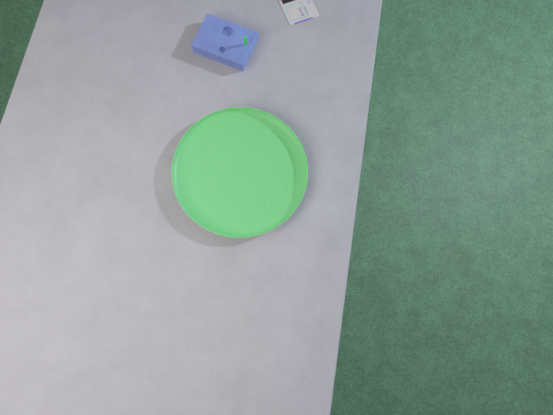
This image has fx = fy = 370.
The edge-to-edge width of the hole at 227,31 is 0.017m.
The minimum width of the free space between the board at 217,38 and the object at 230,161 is 0.070m.
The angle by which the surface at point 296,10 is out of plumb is 90°.
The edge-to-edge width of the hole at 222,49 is 0.011m.
